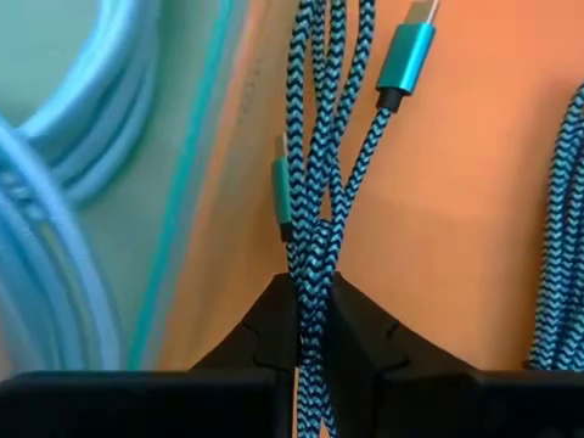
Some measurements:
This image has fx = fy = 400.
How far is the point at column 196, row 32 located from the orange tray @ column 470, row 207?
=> Somewhere around 99 mm.
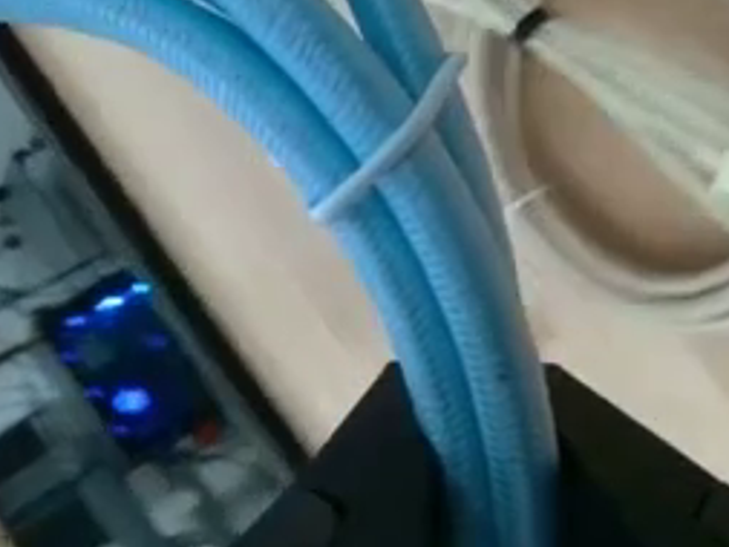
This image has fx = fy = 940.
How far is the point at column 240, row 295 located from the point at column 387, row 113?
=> Somewhere around 451 mm.
